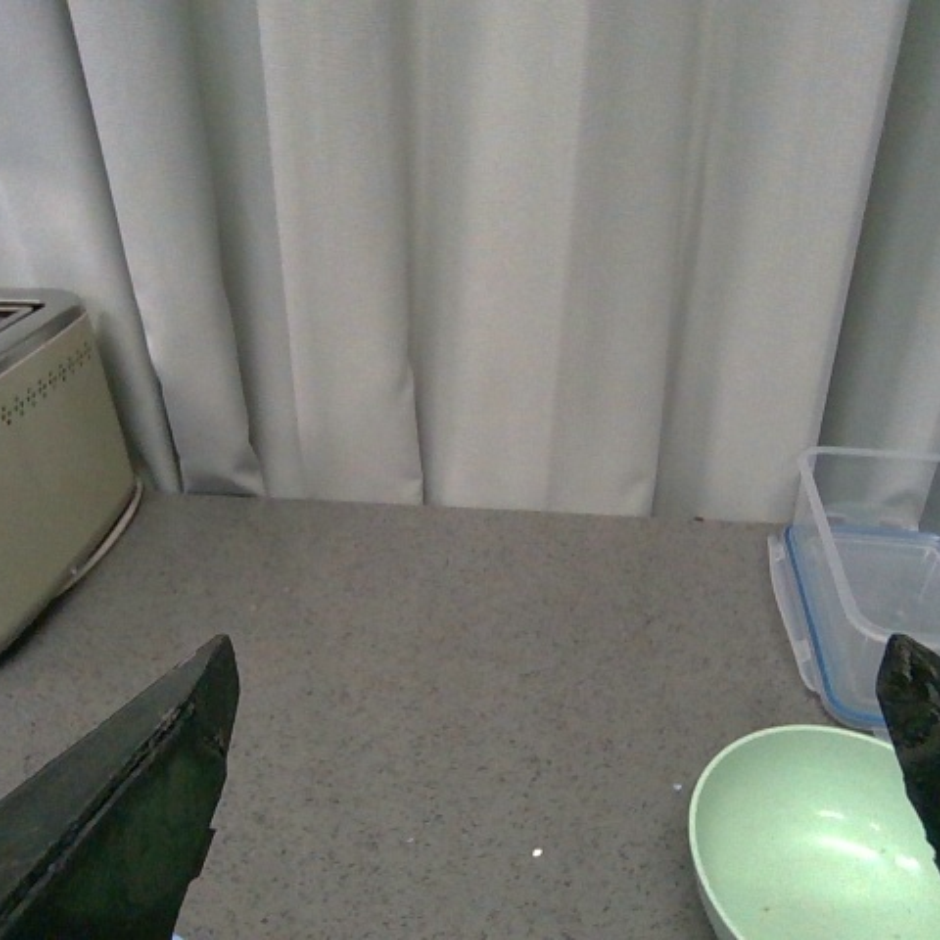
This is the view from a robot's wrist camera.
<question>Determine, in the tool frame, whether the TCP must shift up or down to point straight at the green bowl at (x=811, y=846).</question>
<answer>down</answer>
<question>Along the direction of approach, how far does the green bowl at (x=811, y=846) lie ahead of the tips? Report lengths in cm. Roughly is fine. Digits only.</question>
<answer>16</answer>
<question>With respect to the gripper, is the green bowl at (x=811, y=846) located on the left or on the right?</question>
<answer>right</answer>
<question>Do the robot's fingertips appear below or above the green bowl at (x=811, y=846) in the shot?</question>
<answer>above</answer>
